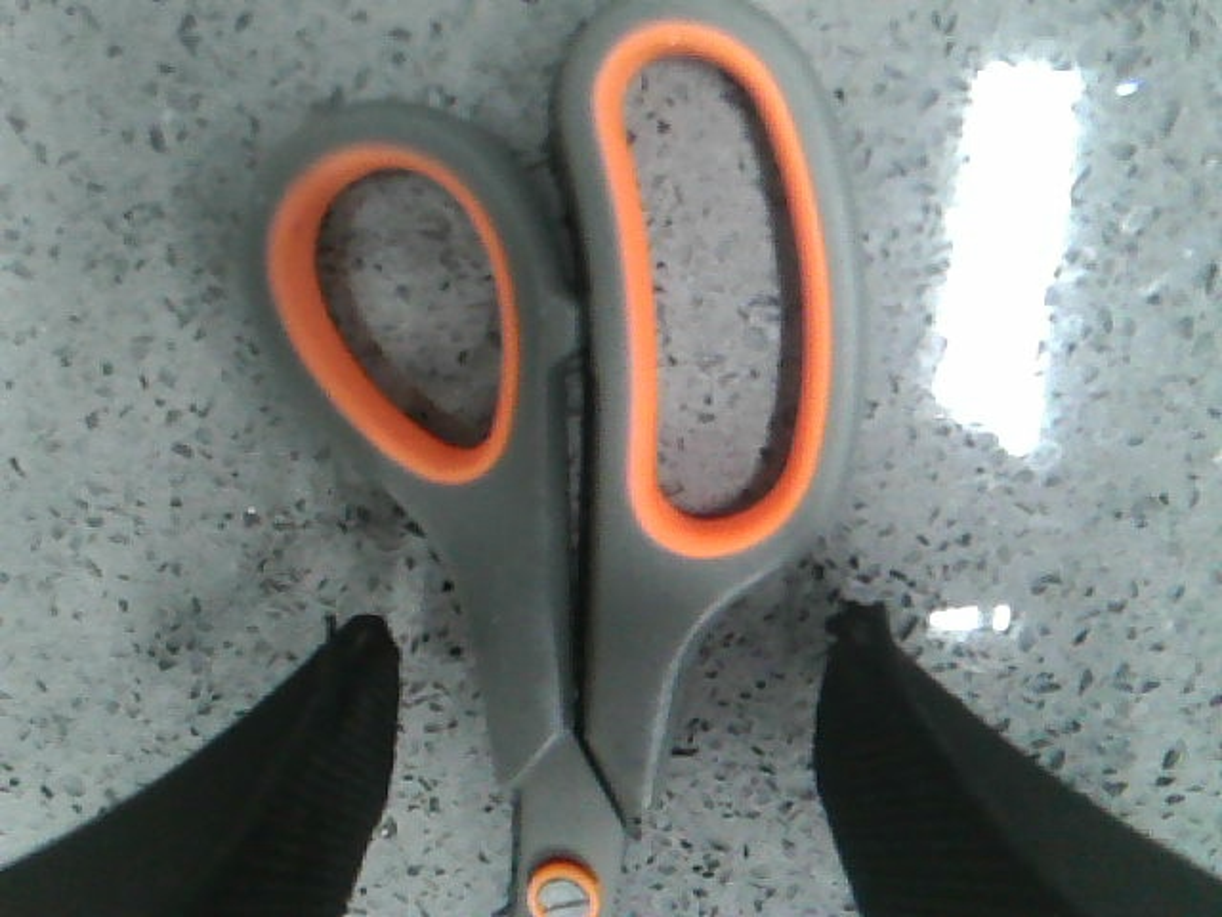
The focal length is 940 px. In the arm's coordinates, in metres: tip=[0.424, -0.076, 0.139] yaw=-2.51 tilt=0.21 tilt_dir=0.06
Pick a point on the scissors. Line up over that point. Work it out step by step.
Scissors: pixel (583, 635)
Spot straight below the gripper: (619, 654)
Gap right in the image ~ -0.005 m
Gap up in the image ~ 0.001 m
Image right, in the arm's axes = (cos(yaw), sin(yaw)) = (cos(-2.51), sin(-2.51)) = (-0.807, -0.590)
Image up, in the arm's axes = (-sin(yaw), cos(yaw)) = (0.590, -0.807)
Move = gap right * image right + gap up * image up = -0.005 * (-0.807, -0.590) + 0.001 * (0.590, -0.807) = (0.005, 0.002) m
Goal = tip + move = (0.424, -0.076) + (0.005, 0.002) = (0.429, -0.074) m
Length of the move = sqrt(0.005**2 + 0.002**2) = 0.005 m
Already lined up (within 0.02 m)? 0.005 < 0.02, so yes
